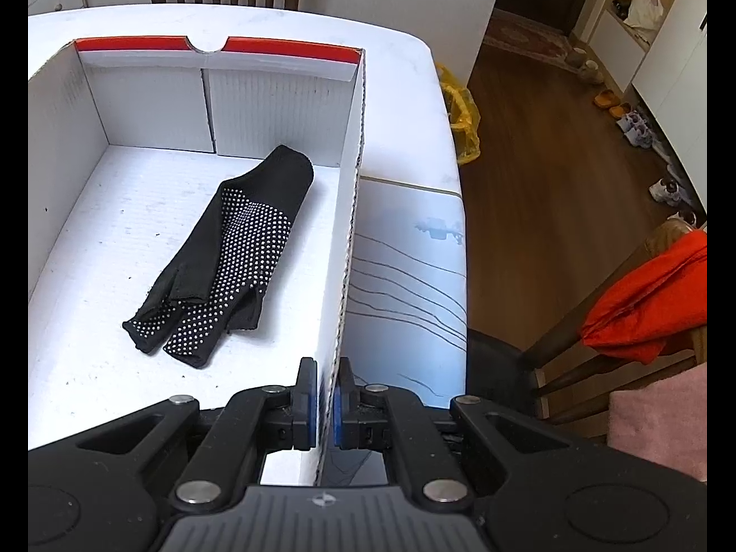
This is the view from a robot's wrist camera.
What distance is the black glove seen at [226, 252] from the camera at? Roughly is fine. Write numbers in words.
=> Two hundred forty-one millimetres
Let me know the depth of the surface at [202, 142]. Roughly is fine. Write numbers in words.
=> Two hundred eighty-nine millimetres
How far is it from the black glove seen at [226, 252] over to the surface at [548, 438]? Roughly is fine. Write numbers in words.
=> Two hundred eleven millimetres
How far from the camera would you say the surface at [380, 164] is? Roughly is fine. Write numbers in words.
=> Three hundred twenty-seven millimetres
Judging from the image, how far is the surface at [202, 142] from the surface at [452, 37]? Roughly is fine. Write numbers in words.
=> One thousand eighty-two millimetres
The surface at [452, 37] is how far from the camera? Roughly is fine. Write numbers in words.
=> One thousand ninety-nine millimetres
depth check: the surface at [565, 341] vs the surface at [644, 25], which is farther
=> The surface at [644, 25]
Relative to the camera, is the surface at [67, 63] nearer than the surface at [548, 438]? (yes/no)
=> No
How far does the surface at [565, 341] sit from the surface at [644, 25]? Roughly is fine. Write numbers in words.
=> Two thousand three hundred thirty-eight millimetres
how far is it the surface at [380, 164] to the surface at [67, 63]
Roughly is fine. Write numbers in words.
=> Two hundred fifty millimetres
